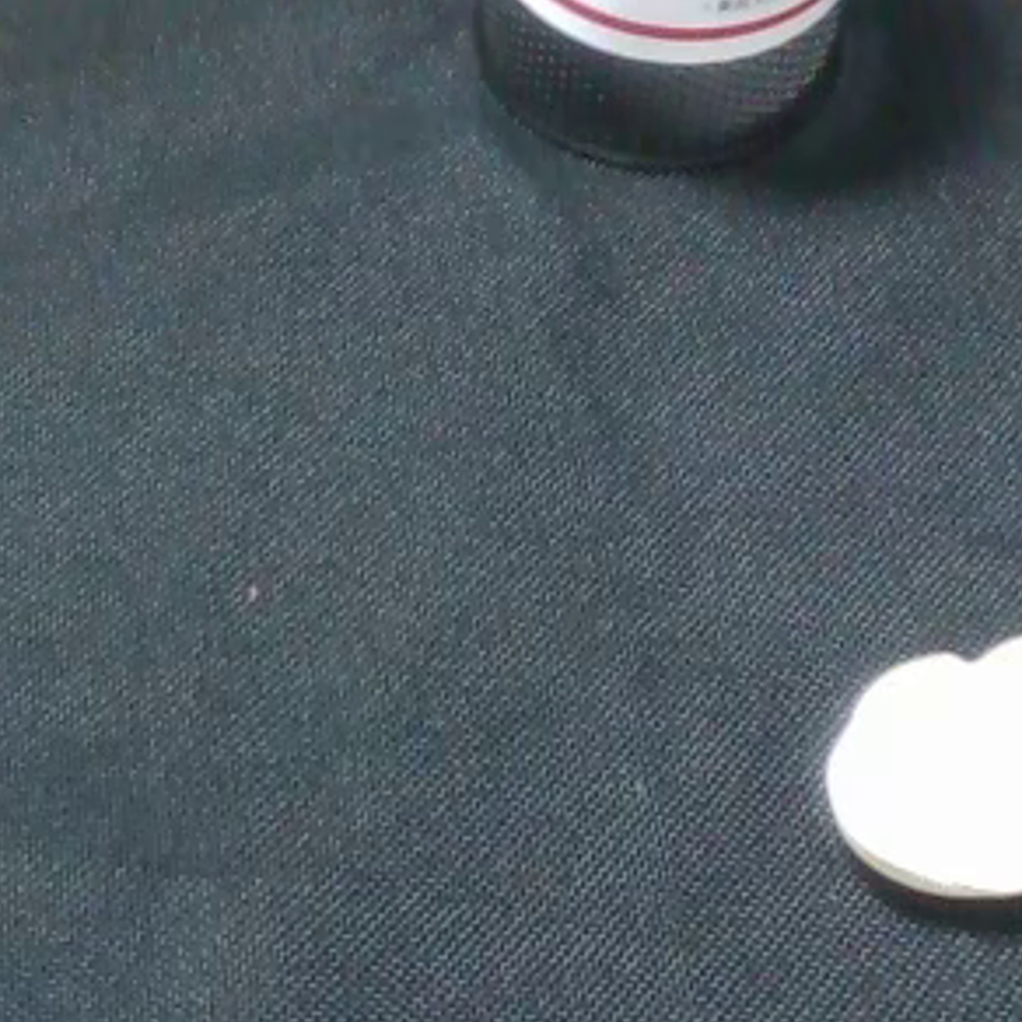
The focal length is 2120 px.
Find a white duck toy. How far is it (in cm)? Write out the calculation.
Location: (967, 782)
Endpoints: (936, 892), (1012, 637)
Apparent size = √((1012 - 936)² + (892 - 637)²) = 266 px
Actual size ≈ 4.5 cm
Distance = focal length × actual size / apparent size = 2120 × 4.5 / 266 = 35.9 cm
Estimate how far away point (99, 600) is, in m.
0.41
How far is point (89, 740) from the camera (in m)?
0.39
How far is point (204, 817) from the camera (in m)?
0.38
